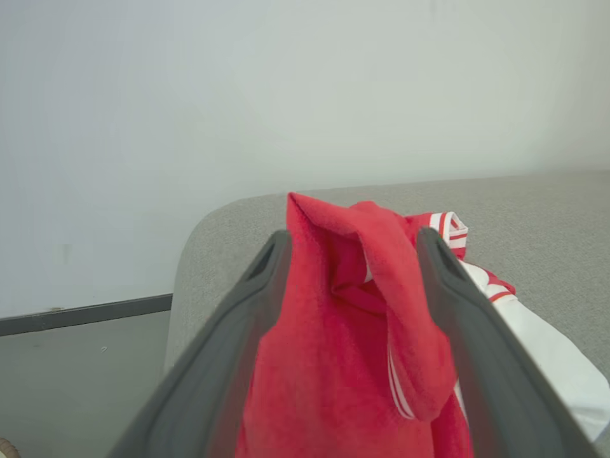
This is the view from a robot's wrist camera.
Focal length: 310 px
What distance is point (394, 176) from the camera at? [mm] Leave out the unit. 574
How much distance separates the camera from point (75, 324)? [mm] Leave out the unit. 633
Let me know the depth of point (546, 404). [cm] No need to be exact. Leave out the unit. 5
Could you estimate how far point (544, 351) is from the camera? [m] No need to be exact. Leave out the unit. 0.18
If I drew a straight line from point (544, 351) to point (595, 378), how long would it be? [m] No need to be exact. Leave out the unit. 0.03
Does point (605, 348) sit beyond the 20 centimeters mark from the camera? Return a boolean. true
